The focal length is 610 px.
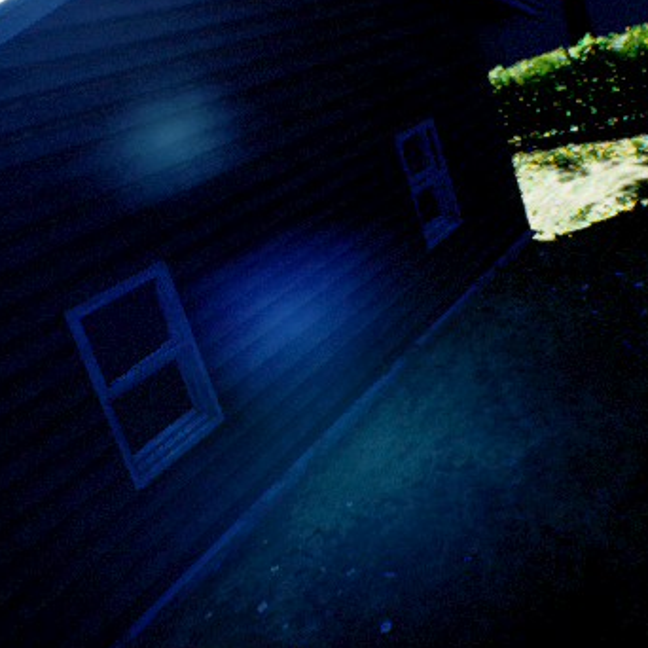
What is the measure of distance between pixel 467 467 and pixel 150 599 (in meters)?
2.75

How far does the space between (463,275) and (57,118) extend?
20.6 feet

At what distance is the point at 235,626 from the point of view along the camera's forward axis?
461 centimetres

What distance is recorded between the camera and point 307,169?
656cm

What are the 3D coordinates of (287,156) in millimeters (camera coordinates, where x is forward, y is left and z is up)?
(6311, 385, 1782)

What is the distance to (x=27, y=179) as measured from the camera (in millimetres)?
4169

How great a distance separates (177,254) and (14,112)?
6.01ft

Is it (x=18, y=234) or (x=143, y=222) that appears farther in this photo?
(x=143, y=222)

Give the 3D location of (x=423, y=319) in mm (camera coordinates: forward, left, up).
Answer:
(8293, -1246, 102)

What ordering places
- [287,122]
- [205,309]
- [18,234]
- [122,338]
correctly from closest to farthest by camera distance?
[18,234] → [205,309] → [287,122] → [122,338]

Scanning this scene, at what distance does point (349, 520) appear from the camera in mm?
5357

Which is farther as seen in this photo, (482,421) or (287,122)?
(287,122)

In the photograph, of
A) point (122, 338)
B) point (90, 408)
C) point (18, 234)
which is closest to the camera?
point (18, 234)

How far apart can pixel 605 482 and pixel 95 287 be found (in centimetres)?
388

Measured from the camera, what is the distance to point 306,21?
651 centimetres

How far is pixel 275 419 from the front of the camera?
20.5 ft

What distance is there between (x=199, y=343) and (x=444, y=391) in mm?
2614

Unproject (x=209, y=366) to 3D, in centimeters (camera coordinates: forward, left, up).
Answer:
(559, 105, -38)

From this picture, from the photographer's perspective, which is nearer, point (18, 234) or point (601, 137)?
point (18, 234)

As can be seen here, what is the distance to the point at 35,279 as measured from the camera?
4272 mm

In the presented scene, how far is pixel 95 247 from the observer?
4.64 metres

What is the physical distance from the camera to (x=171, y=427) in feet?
26.4

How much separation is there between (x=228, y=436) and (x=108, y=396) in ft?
4.44
